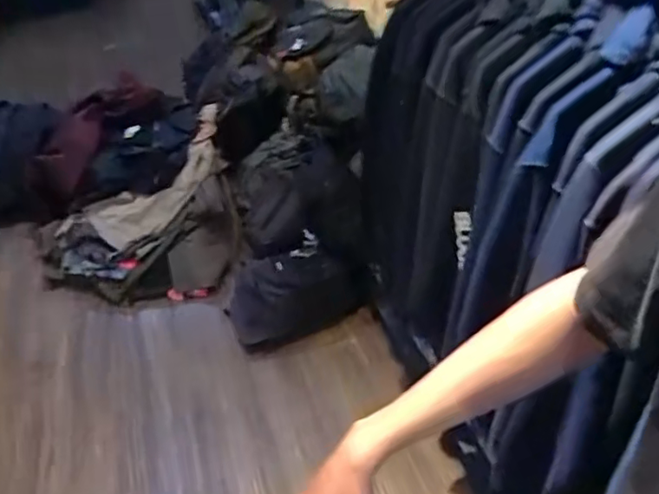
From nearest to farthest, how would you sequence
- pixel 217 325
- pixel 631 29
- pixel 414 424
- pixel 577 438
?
1. pixel 414 424
2. pixel 631 29
3. pixel 577 438
4. pixel 217 325

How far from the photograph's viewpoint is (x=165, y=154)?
221.2 centimetres

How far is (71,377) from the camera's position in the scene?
72.25 inches

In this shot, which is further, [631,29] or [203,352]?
[203,352]

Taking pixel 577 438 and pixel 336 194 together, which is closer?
pixel 577 438

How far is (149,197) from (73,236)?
0.318 meters

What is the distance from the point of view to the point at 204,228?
2.171 metres

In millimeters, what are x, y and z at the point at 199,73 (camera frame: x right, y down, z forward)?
(-592, -794, 2609)

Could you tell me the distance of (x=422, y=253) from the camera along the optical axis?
1187 millimetres

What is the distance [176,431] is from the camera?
1836 millimetres

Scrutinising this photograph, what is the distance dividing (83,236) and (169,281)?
36.8 cm

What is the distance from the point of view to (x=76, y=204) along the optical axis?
7.412ft

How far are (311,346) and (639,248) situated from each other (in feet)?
5.222

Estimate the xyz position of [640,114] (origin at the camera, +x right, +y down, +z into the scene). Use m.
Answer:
(0.385, -0.164, 0.709)

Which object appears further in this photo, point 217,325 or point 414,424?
point 217,325

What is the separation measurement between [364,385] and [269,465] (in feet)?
1.370

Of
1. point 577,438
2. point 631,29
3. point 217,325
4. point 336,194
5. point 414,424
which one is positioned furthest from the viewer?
point 217,325

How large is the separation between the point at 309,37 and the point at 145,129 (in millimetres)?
763

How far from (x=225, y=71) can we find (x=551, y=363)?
245.7 cm

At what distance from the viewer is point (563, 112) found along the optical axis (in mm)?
781

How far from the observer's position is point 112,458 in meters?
1.771

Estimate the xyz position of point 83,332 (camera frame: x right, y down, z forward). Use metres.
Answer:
(-0.833, 0.289, 1.937)

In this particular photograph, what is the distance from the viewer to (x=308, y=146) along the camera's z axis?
2.040m
